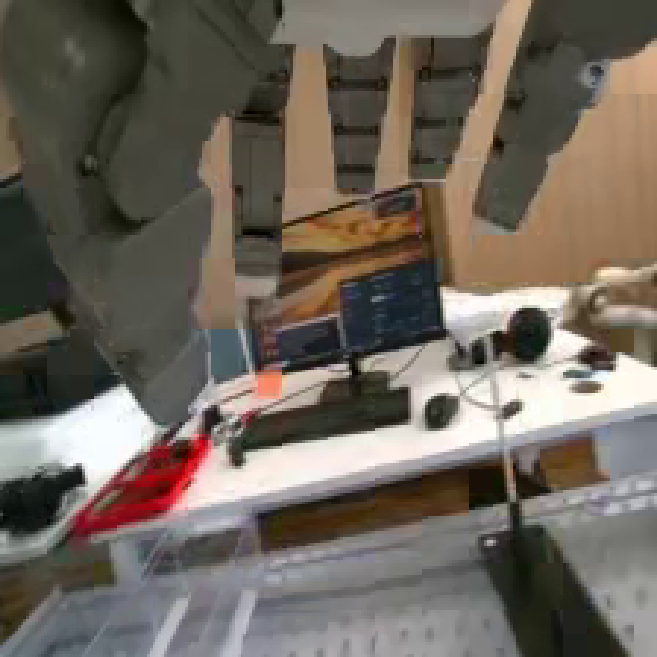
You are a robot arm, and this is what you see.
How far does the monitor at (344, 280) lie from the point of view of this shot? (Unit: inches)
That's 43.7 inches.
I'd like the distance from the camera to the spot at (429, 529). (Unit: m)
The depth is 0.451 metres.
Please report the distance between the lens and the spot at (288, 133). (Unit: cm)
270.6 centimetres from the camera.
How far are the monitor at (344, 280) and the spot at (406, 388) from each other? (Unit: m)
Roughly 0.280 metres.
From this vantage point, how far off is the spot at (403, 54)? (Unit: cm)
The depth is 263.0 centimetres.
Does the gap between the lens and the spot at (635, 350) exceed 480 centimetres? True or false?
False.
